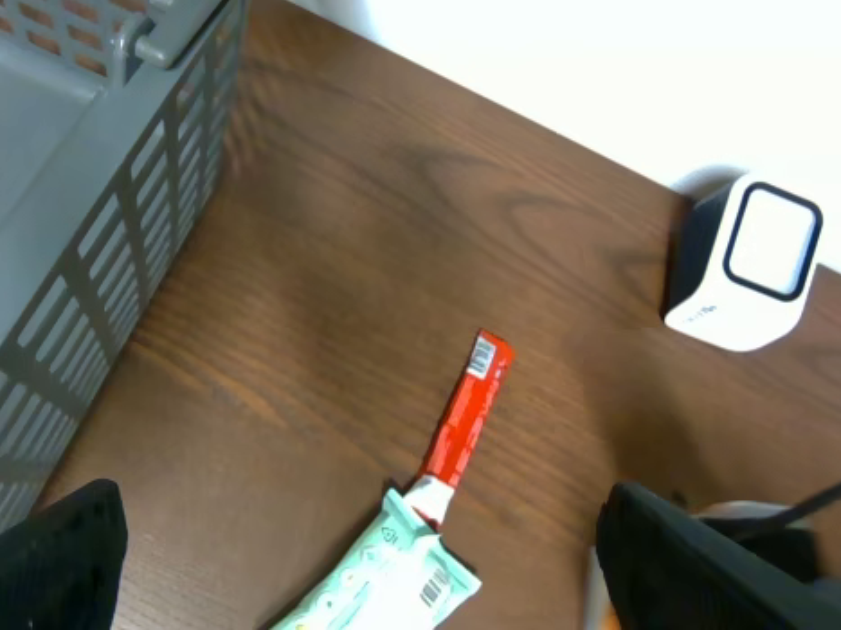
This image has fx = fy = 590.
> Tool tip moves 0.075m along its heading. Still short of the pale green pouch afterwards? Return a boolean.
True
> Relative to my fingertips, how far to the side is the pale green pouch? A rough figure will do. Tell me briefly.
0.03m right, approximately.
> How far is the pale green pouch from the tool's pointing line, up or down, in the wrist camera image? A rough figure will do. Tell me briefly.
Around 0.25m down, I think.
